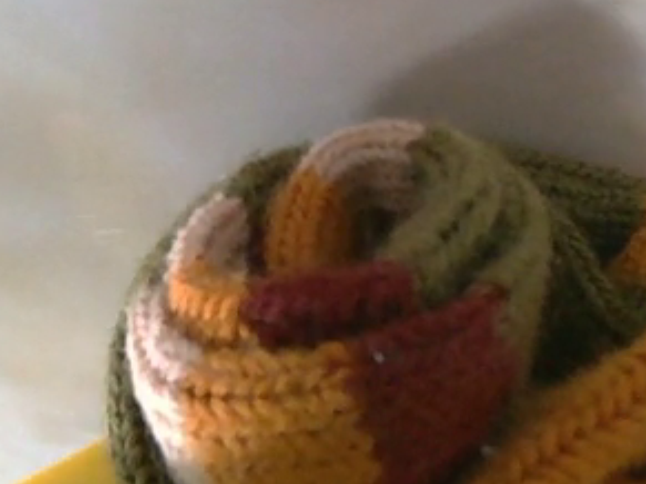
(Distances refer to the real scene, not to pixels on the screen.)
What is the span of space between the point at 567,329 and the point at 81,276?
0.166ft

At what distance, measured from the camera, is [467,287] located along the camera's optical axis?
2.63 inches

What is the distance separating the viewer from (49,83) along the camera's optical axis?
79mm

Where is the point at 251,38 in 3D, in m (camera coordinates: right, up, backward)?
(-0.006, 0.018, -0.078)

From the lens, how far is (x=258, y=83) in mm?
81

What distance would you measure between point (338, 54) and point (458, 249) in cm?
2.4

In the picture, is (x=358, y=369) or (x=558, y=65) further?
(x=558, y=65)

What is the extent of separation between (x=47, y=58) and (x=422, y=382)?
44 mm

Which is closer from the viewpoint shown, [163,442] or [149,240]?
[163,442]

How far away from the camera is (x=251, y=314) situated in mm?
62

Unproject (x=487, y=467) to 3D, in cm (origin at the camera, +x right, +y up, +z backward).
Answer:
(1.2, -1.6, -6.4)

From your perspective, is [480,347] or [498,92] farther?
[498,92]

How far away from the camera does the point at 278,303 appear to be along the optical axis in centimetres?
6.2

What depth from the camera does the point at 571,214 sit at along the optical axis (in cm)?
8.6

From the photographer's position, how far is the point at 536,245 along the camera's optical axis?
0.070m

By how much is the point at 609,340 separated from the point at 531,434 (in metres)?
0.018

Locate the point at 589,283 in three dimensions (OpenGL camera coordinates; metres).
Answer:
(0.024, -0.004, -0.081)

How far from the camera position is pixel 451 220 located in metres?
0.068

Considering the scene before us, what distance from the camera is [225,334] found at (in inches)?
2.43

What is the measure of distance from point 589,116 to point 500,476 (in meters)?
0.040
